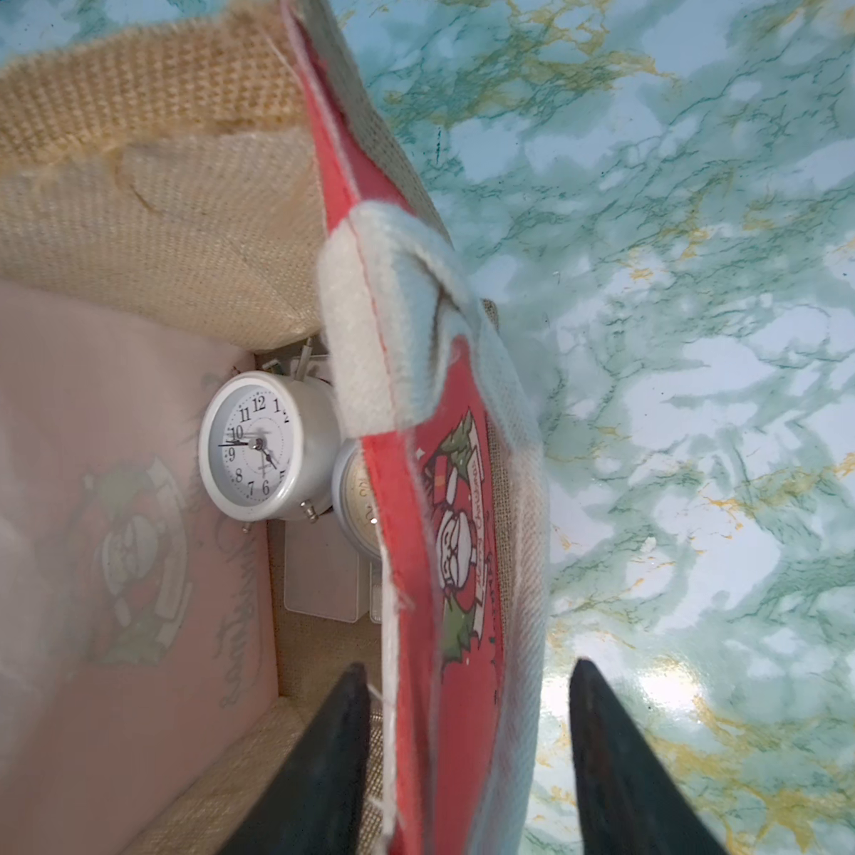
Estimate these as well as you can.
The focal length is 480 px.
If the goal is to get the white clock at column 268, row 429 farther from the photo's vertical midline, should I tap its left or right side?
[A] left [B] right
B
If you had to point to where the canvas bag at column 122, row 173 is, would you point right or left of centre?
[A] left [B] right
A
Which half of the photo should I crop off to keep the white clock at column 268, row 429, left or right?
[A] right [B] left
A
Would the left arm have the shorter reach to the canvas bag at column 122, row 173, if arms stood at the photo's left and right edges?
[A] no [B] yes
B
